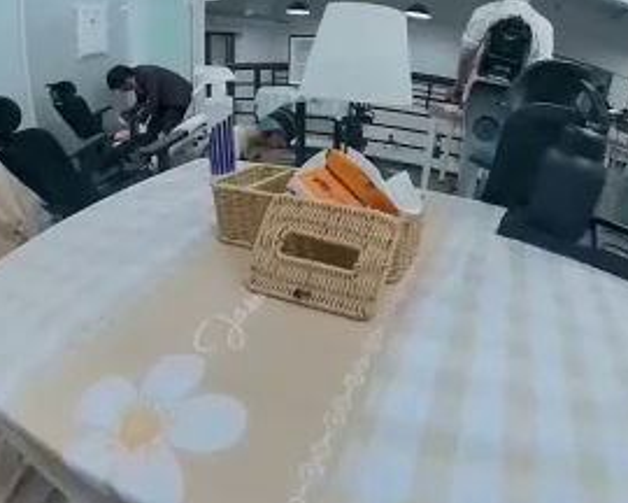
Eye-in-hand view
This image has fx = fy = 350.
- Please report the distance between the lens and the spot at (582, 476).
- 18.2 cm
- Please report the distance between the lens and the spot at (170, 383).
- 33.3 cm
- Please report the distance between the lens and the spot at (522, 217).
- 62.3 cm
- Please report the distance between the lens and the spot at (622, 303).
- 39.5 cm
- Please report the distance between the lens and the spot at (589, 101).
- 66.5 cm
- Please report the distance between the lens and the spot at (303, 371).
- 33.1 cm
